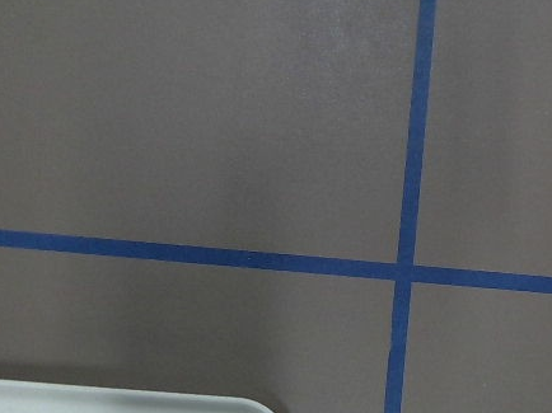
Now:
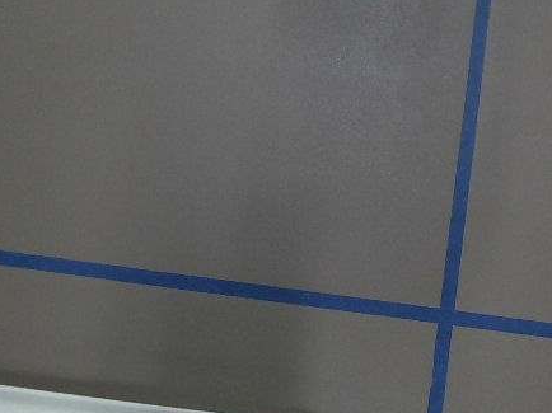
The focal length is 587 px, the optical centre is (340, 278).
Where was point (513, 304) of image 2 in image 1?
[478, 255]
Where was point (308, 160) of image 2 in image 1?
[241, 102]
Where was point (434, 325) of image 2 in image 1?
[391, 283]
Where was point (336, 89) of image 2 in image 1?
[270, 18]
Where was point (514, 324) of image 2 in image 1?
[480, 278]
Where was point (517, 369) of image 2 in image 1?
[484, 327]
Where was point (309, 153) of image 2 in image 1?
[242, 93]
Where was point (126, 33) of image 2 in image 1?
out of view
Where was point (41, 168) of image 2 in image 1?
out of view
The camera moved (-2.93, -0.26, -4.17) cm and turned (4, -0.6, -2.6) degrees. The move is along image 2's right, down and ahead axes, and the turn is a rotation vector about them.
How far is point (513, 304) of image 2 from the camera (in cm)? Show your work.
Match in image 1: (478, 255)
Lens distortion: small
With the camera's turn undone = (478, 255) rotated by (-4, 0.6, 2.6) degrees = (484, 302)
Shift in x = 484 − 513 = -29 px
Pixels from centre = 484 − 340 = 144 px
Depth = (focal length × move right − pixels from centre × move ahead) / shift = (587 × (-2.93) − 144 × (-4.17)) / (-29) = (-1719.91 − (-600.48)) / (-29) = -1119.43 / (-29) = 38.6 cm
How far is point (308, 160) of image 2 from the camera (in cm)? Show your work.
Match in image 1: (241, 102)
Lens distortion: small
With the camera's turn undone = (241, 102) rotated by (-4, 0.6, 2.6) degrees = (256, 142)
Shift in x = 256 − 308 = -52 px
Pixels from centre = 256 − 340 = -84 px
Depth = (focal length × move right − pixels from centre × move ahead) / shift = (587 × (-2.93) − (-84) × (-4.17)) / (-52) = (-1719.91 − 350.28) / (-52) = -2070.19 / (-52) = 39.8 cm
